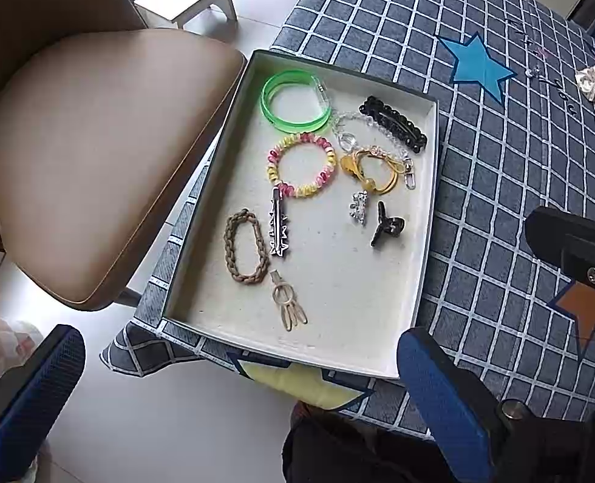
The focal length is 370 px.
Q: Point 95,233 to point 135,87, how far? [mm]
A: Approximately 246mm.
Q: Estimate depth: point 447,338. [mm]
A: Its depth is about 346mm.
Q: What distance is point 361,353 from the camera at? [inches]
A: I'd say 13.2in.
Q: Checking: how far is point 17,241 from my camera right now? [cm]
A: 44.5cm from the camera.
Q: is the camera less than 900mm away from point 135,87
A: Yep
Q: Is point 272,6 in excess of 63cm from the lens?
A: Yep
